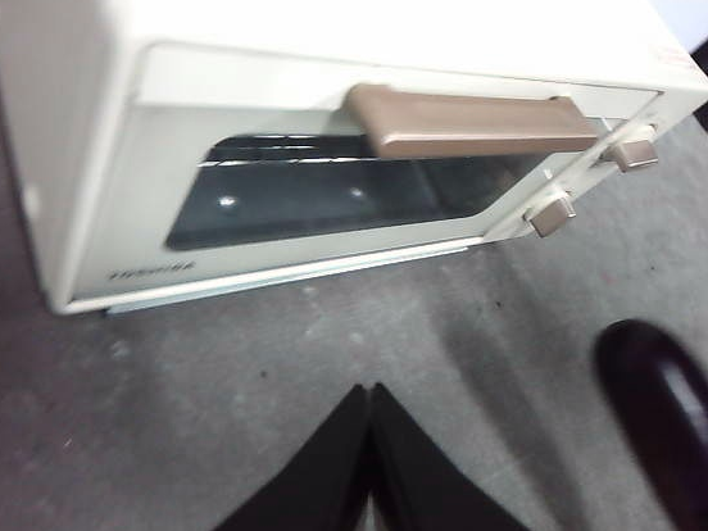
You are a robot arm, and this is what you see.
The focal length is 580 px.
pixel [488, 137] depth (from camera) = 229 mm
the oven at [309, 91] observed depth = 203 mm
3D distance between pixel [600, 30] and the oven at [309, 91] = 193 mm
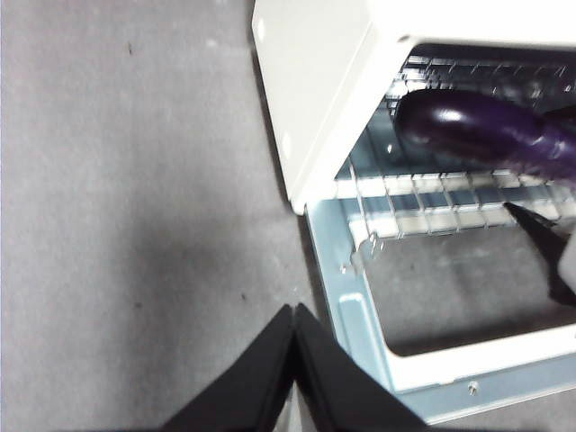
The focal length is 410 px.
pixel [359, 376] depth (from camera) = 78 mm
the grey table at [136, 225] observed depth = 313 mm
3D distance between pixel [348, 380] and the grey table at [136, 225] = 271 mm
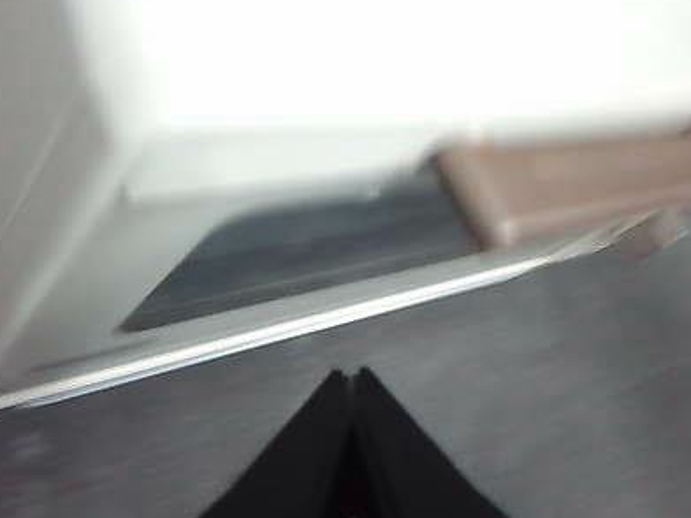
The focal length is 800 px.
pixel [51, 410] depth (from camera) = 298 mm
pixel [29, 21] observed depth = 143 mm
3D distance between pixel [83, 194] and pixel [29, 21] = 33 mm
